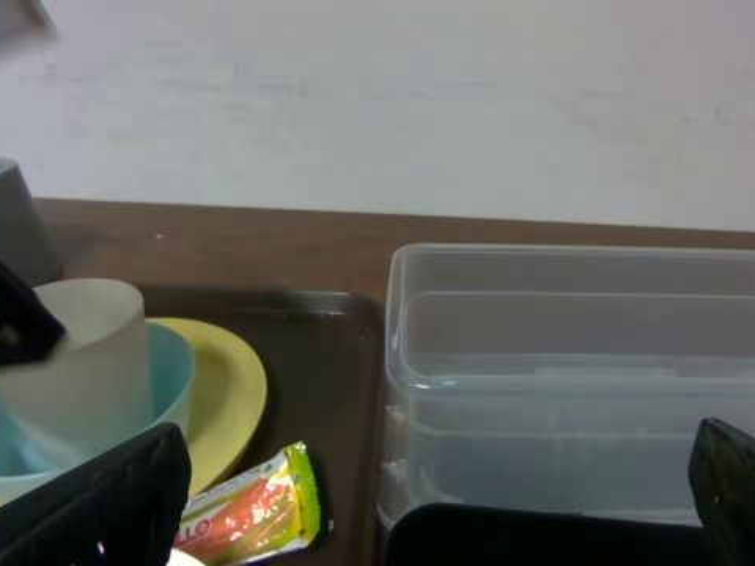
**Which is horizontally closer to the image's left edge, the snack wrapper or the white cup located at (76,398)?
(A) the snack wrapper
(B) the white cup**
(B) the white cup

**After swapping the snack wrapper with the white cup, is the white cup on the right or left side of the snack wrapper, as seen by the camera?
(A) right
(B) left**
(A) right

